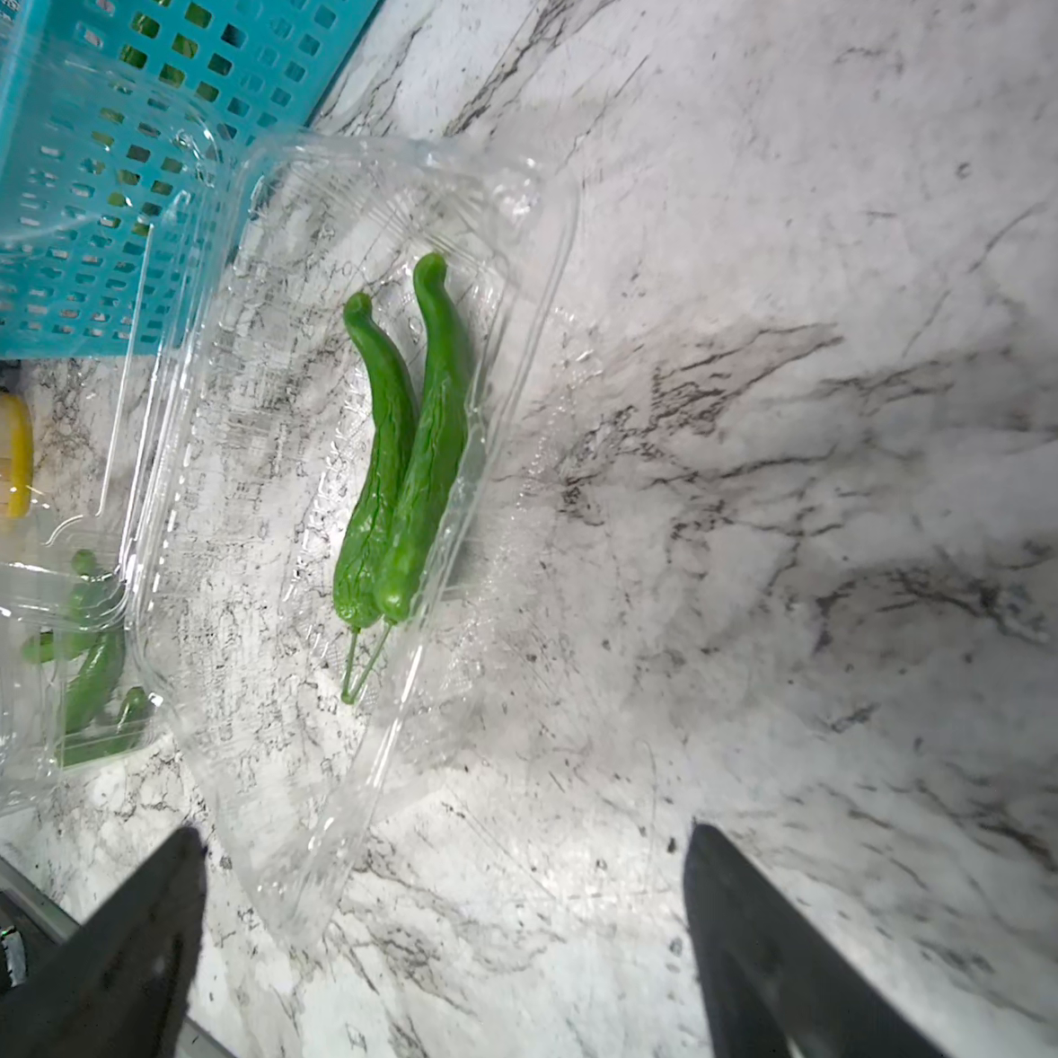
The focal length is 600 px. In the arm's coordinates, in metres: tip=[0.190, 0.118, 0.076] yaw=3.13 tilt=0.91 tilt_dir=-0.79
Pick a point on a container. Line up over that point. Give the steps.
Container: at (350, 204)
Going straight down, the gripper lands at: (637, 778)
Offset right in the image ≈ -0.110 m
Offset up in the image ≈ 0.185 m
Image right, in the arm's axes = (cos(yaw), sin(yaw)) = (cos(3.13), sin(3.13)) = (-1.000, 0.012)
Image up, in the arm's axes = (-sin(yaw), cos(yaw)) = (-0.012, -1.000)
Move = offset right × image right + offset up × image up = -0.110 × (-1.000, 0.012) + 0.185 × (-0.012, -1.000) = (0.108, -0.186) m
Goal = tip + move = (0.190, 0.118) + (0.108, -0.186) = (0.298, -0.068) m
Length of the move = √(0.108² + (-0.186)²) = 0.215 m
Lined up before the move (within 0.02 m)? 0.215 ≥ 0.02, so no
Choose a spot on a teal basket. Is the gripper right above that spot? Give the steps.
Teal basket: at (92, 106)
Going straight down, the gripper lands at: (637, 778)
Offset right in the image ≈ -0.150 m
Offset up in the image ≈ 0.197 m
Image right, in the arm's axes = (cos(yaw), sin(yaw)) = (cos(3.13), sin(3.13)) = (-1.000, 0.012)
Image up, in the arm's axes = (-sin(yaw), cos(yaw)) = (-0.012, -1.000)
Move = offset right × image right + offset up × image up = -0.150 × (-1.000, 0.012) + 0.197 × (-0.012, -1.000) = (0.148, -0.199) m
Goal = tip + move = (0.190, 0.118) + (0.148, -0.199) = (0.338, -0.081) m
Length of the move = √(0.148² + (-0.199)²) = 0.248 m
Lined up (within 0.02 m)? 0.248 ≥ 0.02, so no
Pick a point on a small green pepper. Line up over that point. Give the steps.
Small green pepper: at (440, 439)
Going straight down, the gripper lands at: (637, 778)
Offset right in the image ≈ -0.046 m
Offset up in the image ≈ 0.081 m
Image right, in the arm's axes = (cos(yaw), sin(yaw)) = (cos(3.13), sin(3.13)) = (-1.000, 0.012)
Image up, in the arm's axes = (-sin(yaw), cos(yaw)) = (-0.012, -1.000)
Move = offset right × image right + offset up × image up = -0.046 × (-1.000, 0.012) + 0.081 × (-0.012, -1.000) = (0.045, -0.082) m
Goal = tip + move = (0.190, 0.118) + (0.045, -0.082) = (0.235, 0.036) m
Length of the move = √(0.045² + (-0.082)²) = 0.094 m
Lined up before the move (within 0.02 m)? 0.094 ≥ 0.02, so no
